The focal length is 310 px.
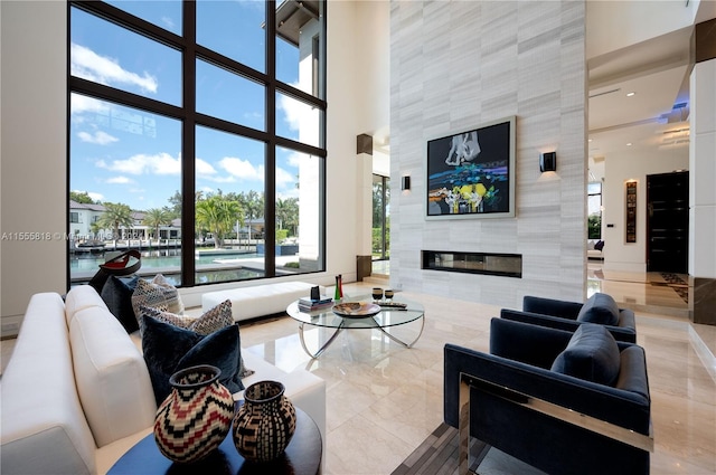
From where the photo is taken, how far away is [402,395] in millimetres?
2240

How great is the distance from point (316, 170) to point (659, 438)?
5994 millimetres

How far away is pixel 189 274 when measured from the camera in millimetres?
4609

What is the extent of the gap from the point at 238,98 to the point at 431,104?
3.32 metres

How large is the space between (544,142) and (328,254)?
426cm

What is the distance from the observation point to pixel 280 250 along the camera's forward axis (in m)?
5.84

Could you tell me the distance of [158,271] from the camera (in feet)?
14.8

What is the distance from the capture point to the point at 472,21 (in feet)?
16.5

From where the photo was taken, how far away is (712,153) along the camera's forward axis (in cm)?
350

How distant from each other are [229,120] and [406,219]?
3483 mm

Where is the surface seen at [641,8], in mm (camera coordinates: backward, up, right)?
(-3914, 2880, 3561)

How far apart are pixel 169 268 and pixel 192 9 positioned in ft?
12.6

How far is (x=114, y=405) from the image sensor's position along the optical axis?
3.19 ft

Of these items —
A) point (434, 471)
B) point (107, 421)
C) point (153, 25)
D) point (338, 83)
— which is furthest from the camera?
point (338, 83)

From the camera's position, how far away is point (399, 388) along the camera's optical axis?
2.33 m

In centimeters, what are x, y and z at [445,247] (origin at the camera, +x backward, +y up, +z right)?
(-536, -17, 151)

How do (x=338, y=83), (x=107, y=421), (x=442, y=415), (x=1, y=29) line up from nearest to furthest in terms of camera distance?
(x=107, y=421), (x=442, y=415), (x=1, y=29), (x=338, y=83)

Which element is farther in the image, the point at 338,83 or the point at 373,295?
the point at 338,83

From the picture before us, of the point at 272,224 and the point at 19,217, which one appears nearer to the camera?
the point at 19,217

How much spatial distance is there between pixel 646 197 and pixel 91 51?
11160 millimetres

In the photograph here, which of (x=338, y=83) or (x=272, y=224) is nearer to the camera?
(x=272, y=224)

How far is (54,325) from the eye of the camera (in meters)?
1.39

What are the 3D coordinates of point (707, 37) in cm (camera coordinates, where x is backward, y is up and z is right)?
(-358, 230, 401)
